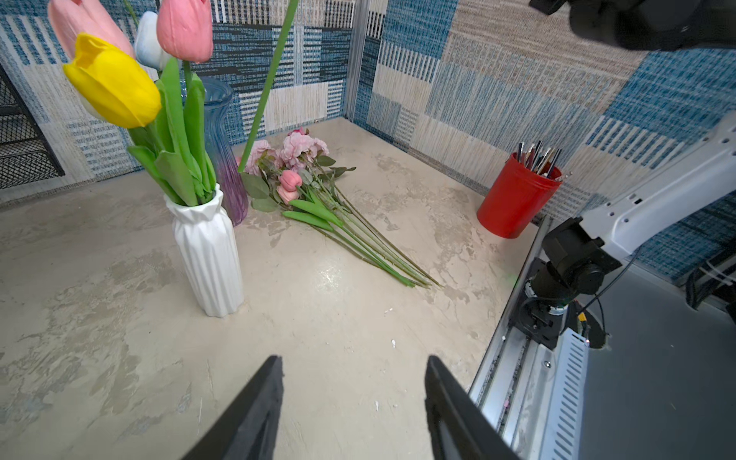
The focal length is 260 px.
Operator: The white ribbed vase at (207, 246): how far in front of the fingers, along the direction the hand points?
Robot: 173 mm
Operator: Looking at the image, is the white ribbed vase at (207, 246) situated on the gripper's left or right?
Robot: left
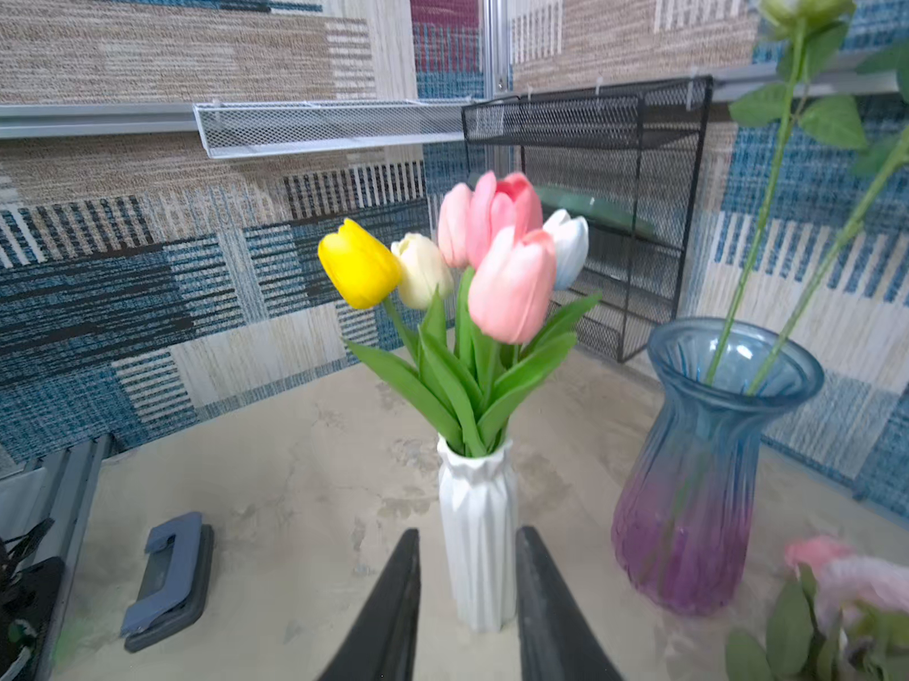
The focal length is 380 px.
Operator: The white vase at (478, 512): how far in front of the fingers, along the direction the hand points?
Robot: 121 mm
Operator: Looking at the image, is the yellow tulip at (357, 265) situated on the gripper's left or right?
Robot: left
